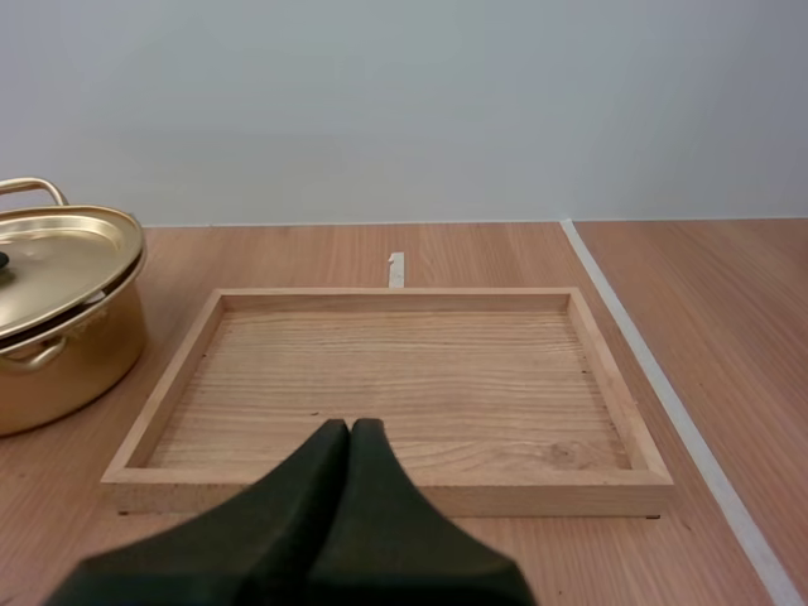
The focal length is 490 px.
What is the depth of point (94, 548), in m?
0.223
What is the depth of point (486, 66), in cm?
40.4
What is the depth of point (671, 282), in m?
0.393
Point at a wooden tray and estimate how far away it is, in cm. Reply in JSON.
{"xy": [495, 385], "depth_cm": 29.2}
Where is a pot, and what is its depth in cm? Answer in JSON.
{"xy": [71, 314], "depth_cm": 25.2}
